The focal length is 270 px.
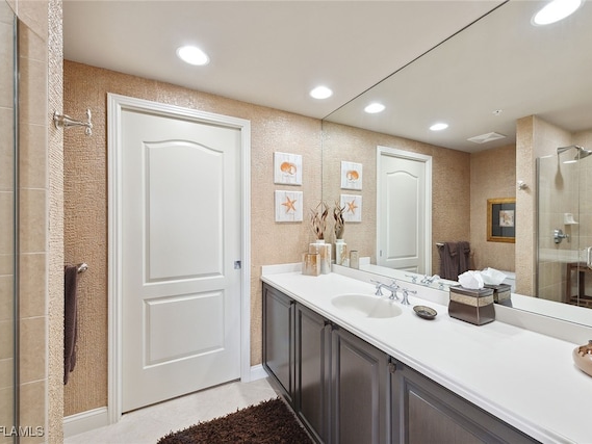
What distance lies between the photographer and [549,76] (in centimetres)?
106

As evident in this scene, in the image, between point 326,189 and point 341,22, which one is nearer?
point 341,22

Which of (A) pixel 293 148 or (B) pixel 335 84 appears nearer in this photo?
(B) pixel 335 84

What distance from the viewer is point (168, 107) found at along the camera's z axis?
1.90 m

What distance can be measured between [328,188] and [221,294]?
1288mm

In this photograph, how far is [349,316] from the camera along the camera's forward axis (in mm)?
1273

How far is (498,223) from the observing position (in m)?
1.24

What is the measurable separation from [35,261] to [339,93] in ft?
6.44

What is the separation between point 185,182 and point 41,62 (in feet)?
3.42

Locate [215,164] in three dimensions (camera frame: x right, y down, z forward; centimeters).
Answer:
(-61, -44, 209)

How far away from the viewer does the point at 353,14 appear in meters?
1.22

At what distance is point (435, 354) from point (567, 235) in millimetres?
716

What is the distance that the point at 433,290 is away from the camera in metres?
1.50

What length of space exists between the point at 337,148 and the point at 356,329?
1.65 metres

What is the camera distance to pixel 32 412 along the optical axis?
0.99m

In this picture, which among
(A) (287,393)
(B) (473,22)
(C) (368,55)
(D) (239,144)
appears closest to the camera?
(B) (473,22)

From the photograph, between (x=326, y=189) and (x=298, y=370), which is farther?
(x=326, y=189)

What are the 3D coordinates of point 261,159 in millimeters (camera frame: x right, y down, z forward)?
(-278, -523, 2237)

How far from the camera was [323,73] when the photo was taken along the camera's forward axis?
5.67 feet

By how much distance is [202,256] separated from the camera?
2.06 meters

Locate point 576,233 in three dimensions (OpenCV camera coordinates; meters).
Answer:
(1.08, 0.04, 0.98)

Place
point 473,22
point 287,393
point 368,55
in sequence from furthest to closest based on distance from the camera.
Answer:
point 287,393
point 368,55
point 473,22

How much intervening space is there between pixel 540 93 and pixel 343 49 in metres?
0.96
